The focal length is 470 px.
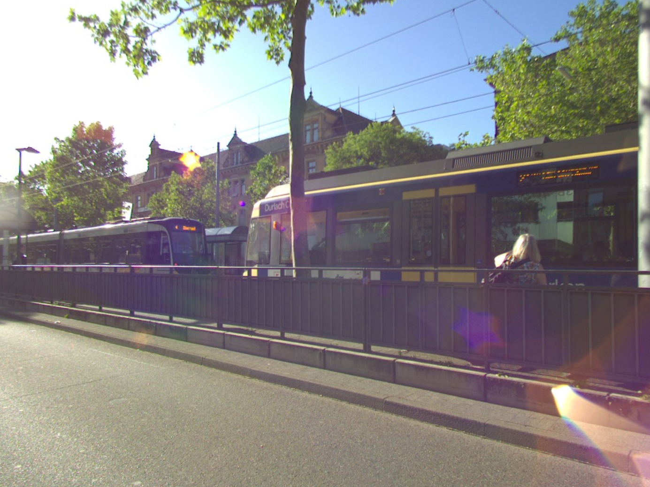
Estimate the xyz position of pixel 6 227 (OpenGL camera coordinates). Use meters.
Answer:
(-11.75, 0.57, -17.27)

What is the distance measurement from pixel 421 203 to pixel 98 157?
3409cm

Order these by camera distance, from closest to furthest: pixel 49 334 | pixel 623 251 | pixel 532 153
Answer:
pixel 623 251 < pixel 532 153 < pixel 49 334

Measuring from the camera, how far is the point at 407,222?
9.29 meters

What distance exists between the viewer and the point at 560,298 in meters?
4.02

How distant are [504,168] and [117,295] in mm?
7739

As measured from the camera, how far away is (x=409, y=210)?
30.7ft

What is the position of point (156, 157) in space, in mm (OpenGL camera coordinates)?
(-26409, 13161, -73699)

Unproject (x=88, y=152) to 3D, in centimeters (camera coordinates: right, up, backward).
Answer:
(-1903, 714, -3776)

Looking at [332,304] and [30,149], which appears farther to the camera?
[30,149]

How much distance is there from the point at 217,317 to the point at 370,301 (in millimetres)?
2845

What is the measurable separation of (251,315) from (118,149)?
37.6m

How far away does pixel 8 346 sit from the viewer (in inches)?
321

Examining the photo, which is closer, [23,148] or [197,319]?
[197,319]

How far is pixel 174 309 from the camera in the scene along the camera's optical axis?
315 inches

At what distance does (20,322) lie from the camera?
11274mm

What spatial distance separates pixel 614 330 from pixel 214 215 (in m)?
43.4

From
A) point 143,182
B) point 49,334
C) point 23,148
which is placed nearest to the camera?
point 49,334

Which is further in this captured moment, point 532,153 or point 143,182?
point 143,182

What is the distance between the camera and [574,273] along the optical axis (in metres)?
4.02

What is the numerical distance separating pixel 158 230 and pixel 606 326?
2073 centimetres

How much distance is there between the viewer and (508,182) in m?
8.03

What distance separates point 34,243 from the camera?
107 feet
